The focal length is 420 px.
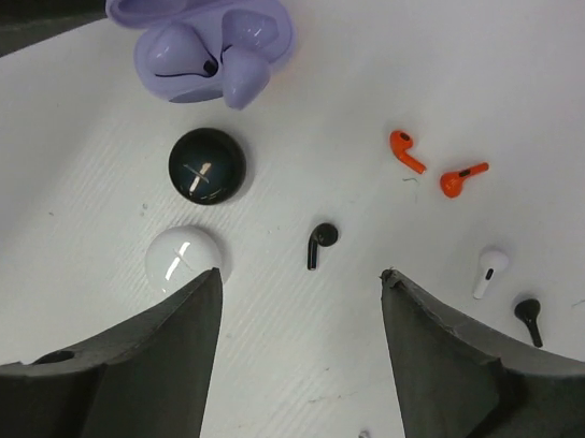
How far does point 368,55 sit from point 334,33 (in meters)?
0.025

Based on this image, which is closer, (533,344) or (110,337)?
(110,337)

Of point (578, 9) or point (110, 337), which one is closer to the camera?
point (110, 337)

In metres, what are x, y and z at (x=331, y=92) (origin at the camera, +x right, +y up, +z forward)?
(0.025, 0.081, 0.271)

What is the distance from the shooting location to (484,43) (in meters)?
0.260

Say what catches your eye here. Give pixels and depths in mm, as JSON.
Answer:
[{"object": "lilac earbud", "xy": [245, 75], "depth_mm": 118}, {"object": "white disc", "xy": [183, 260], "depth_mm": 266}, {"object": "black disc", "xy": [208, 165], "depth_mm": 261}, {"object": "black earbud", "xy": [327, 234], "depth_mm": 267}, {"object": "white earbud", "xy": [488, 272], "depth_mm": 253}, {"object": "case", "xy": [201, 28], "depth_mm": 122}]

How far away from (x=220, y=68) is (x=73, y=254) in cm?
22.5

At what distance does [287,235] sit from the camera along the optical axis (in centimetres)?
27.7

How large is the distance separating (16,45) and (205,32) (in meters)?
0.067

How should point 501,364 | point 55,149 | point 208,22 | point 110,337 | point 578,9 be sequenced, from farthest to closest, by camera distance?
point 55,149
point 578,9
point 208,22
point 110,337
point 501,364

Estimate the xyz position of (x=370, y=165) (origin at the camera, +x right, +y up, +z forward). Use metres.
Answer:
(0.050, 0.034, 0.270)

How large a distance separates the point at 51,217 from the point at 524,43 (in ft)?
1.088

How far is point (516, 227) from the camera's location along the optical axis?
0.858 ft

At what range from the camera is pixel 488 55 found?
0.851 ft

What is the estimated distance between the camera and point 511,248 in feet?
0.862

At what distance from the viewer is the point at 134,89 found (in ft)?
0.932

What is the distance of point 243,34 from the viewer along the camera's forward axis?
123mm

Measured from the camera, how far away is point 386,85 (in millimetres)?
267
